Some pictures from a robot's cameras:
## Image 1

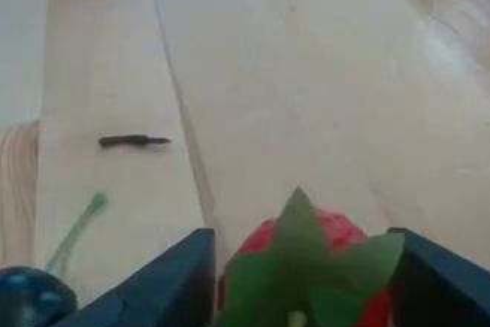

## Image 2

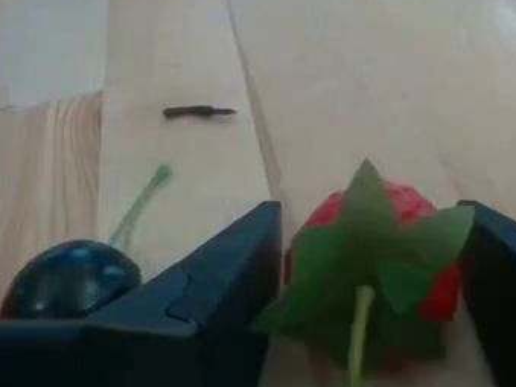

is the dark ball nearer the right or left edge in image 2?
left
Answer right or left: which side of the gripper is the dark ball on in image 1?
left
